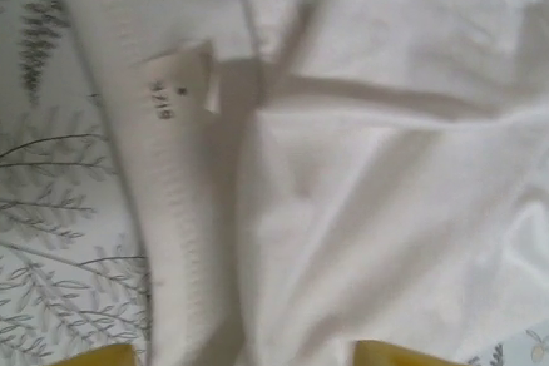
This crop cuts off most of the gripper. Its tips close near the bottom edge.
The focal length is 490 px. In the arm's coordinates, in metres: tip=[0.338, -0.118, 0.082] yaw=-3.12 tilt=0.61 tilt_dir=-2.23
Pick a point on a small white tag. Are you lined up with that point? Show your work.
Small white tag: pixel (182, 87)
Going straight down, the gripper lands at: (158, 296)
Offset right in the picture ~ 0.008 m
Offset up in the picture ~ 0.067 m
Picture right, in the arm's axes = (cos(yaw), sin(yaw)) = (cos(-3.12), sin(-3.12)) = (-1.000, -0.022)
Picture up, in the arm's axes = (-sin(yaw), cos(yaw)) = (0.022, -1.000)
Move = offset right * picture right + offset up * picture up = 0.008 * (-1.000, -0.022) + 0.067 * (0.022, -1.000) = (-0.007, -0.067) m
Target = tip + move = (0.338, -0.118) + (-0.007, -0.067) = (0.331, -0.185) m
Length of the move = sqrt((-0.007)**2 + (-0.067)**2) = 0.067 m
Lined up (within 0.02 m)? 0.067 >= 0.02, so no
